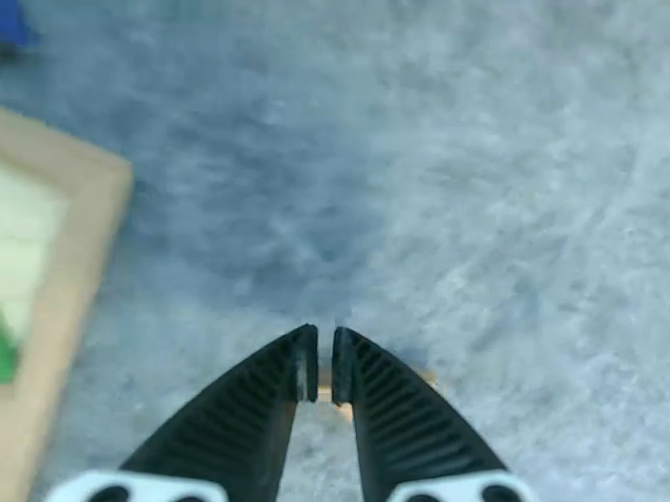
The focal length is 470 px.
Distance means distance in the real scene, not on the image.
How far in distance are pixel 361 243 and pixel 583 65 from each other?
70 mm

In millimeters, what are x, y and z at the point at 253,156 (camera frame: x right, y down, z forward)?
(-24, -24, 120)

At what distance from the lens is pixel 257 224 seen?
12.4cm

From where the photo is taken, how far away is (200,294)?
129 mm

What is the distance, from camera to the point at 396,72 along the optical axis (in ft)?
0.378

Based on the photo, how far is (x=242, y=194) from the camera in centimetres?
12.3

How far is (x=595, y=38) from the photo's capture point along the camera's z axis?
0.374 feet

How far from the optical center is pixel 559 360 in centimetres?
13.6

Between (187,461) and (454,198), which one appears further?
(454,198)

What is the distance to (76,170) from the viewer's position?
0.113 metres

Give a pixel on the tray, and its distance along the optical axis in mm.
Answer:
[63, 272], 119 mm

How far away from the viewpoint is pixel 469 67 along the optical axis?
0.377 ft

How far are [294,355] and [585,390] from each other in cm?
8.8

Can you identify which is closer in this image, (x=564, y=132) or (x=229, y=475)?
(x=229, y=475)

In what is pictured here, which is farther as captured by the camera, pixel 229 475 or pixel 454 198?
pixel 454 198

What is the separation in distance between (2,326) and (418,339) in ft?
0.370

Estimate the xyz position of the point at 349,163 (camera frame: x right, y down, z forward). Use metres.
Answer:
(0.001, -0.022, 0.120)

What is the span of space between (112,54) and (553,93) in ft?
0.354
